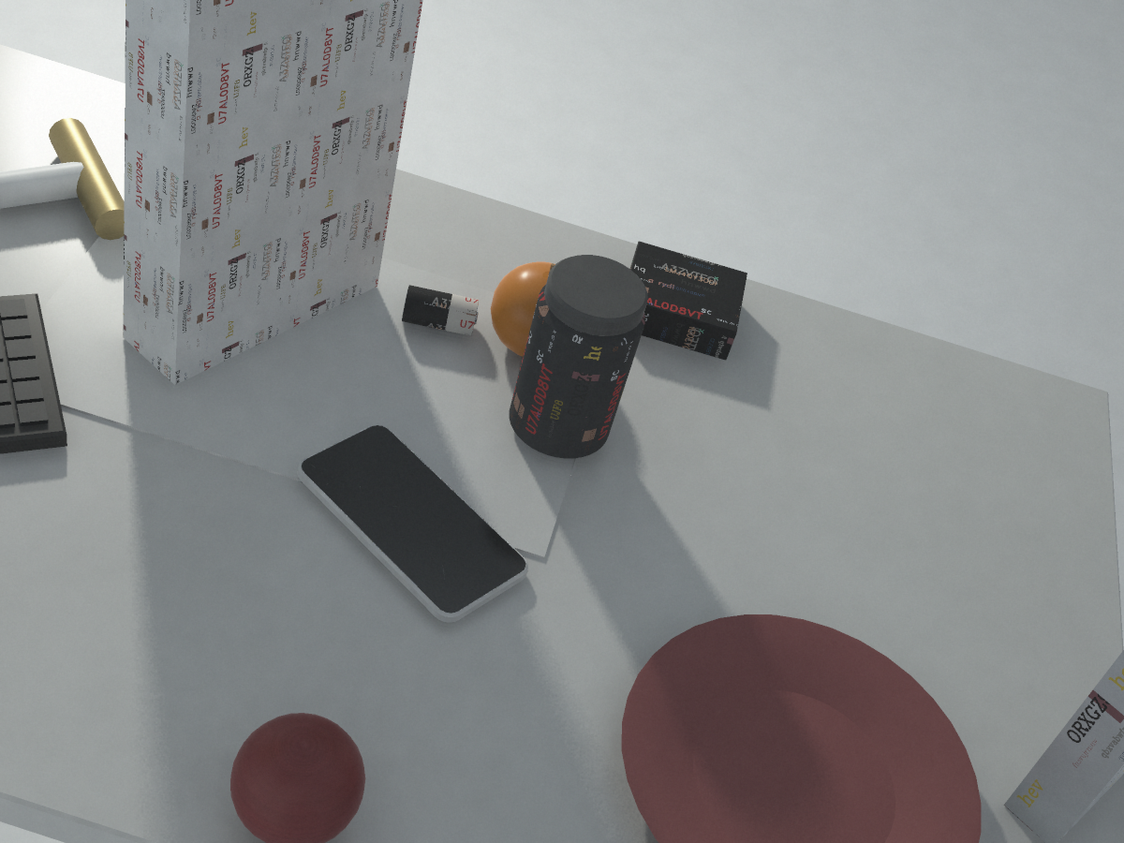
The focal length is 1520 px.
Operator: distance camera the ball at column 297, row 779
Answer in inches. Digits only.
Robot: 28.7
Operator: What's the spatial distance between the surface at column 159, row 273 and the hammer at column 69, row 180 in inches? Digits only.
Robot: 7.4
Operator: What's the camera depth reading for the phone at column 413, row 523 in inches? Digits only.
Robot: 36.4
Operator: Let me know whether the hammer at column 69, row 180 is farther from the camera than 30 inches. (yes/no)
Robot: yes
Operator: How much distance separates the camera from the surface at column 1015, row 711 in inches? Digits only.
Robot: 36.7
